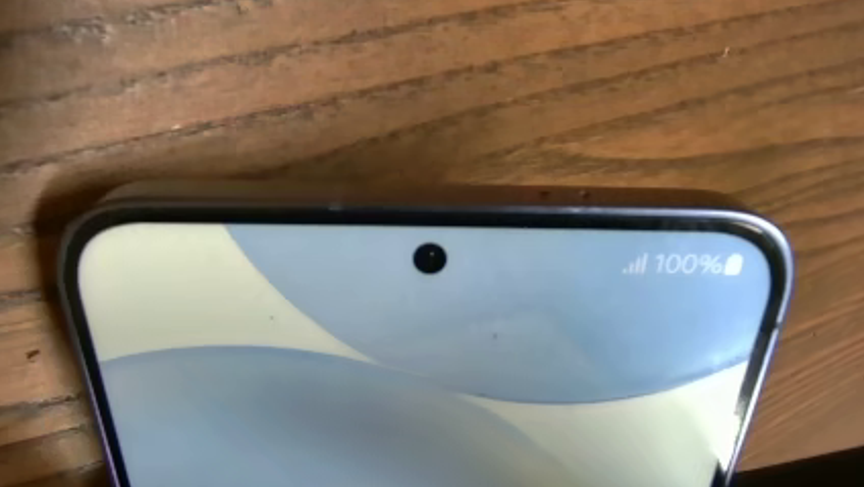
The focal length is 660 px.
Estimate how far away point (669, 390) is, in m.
0.077
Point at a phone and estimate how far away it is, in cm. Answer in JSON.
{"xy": [433, 443], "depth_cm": 7.9}
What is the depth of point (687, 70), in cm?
12.7
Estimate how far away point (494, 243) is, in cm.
6.8
